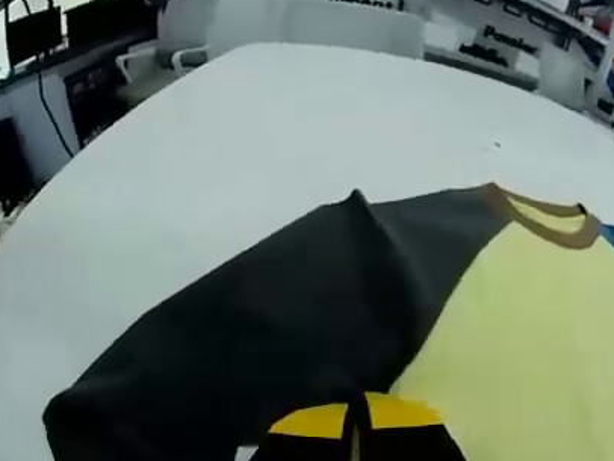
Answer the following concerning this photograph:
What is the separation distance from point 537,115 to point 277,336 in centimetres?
91.8

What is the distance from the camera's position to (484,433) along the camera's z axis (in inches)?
4.01

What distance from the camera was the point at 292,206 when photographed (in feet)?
0.712

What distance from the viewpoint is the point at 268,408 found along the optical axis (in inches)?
4.35

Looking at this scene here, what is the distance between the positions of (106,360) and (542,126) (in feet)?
2.864

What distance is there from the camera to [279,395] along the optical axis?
11.5 cm

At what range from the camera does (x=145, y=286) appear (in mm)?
154

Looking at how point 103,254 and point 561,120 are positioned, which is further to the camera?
point 561,120

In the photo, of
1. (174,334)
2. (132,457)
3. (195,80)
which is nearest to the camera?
(132,457)

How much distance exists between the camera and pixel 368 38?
870 mm

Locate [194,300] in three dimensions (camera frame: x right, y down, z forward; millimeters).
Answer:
(-55, 33, 147)

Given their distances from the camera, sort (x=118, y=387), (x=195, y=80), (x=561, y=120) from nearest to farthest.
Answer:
1. (x=118, y=387)
2. (x=195, y=80)
3. (x=561, y=120)

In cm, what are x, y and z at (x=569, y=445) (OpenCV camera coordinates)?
(12.9, 10.6, 9.1)

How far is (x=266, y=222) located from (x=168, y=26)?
197.8 centimetres

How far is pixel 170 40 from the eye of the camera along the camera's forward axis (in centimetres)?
152.0

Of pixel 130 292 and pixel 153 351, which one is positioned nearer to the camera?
pixel 153 351

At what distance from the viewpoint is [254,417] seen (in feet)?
0.353

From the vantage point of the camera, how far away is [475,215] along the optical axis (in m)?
0.205

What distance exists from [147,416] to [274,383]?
0.056m

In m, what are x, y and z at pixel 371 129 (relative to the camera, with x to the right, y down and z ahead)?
(0.069, -0.113, 0.337)

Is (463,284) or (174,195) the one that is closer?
(463,284)

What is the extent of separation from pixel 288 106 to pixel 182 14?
1754mm

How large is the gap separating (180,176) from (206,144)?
0.053m
